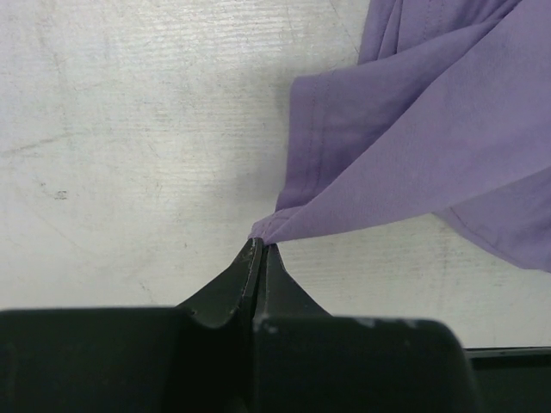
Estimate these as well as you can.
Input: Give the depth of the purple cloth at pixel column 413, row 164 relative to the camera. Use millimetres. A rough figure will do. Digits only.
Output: 177
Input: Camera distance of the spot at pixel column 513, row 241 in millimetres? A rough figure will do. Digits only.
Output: 223
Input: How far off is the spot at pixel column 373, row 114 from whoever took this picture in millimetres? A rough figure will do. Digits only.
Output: 182
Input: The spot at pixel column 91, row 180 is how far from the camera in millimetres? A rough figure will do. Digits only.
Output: 208
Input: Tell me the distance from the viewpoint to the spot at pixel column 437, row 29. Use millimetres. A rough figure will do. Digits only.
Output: 170
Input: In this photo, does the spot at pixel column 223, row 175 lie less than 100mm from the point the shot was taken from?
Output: No
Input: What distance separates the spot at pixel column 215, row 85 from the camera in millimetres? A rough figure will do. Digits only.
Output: 187
